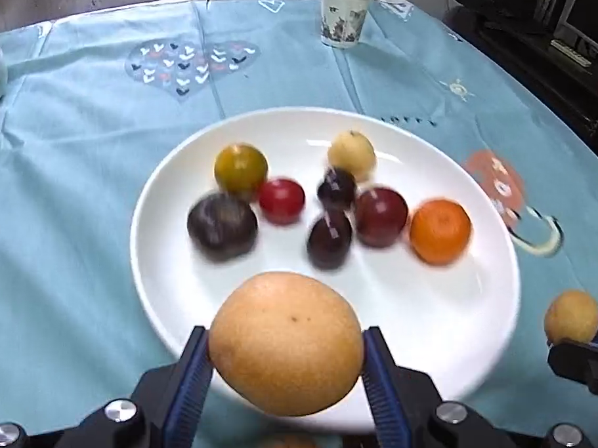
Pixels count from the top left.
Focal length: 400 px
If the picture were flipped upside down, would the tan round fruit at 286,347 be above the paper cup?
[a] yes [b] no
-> a
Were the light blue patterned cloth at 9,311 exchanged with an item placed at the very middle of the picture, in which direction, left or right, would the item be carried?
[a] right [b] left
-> b
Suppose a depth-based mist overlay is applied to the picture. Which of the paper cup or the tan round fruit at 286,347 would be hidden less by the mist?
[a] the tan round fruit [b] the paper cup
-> a
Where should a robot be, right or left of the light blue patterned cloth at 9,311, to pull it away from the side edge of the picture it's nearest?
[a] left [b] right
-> b
